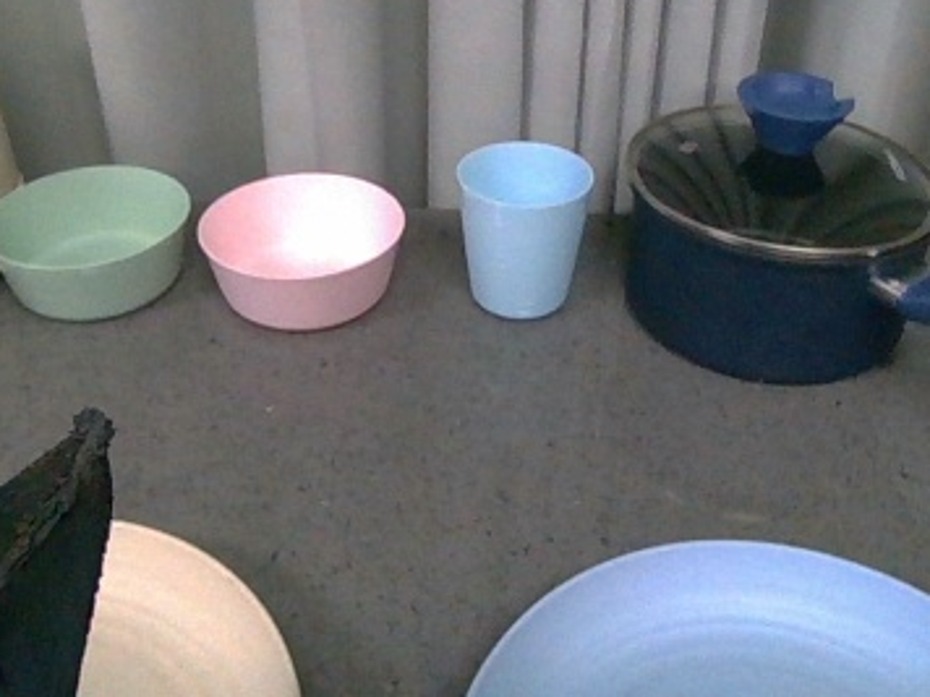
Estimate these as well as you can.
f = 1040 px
Would the light blue plate at (x=719, y=693) be on the left or right hand side of a person looking over the camera's shoulder? Format: JSON
=> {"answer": "right"}
Was the camera aimed too far left to have the dark blue saucepan centred? Format: JSON
=> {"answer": "yes"}
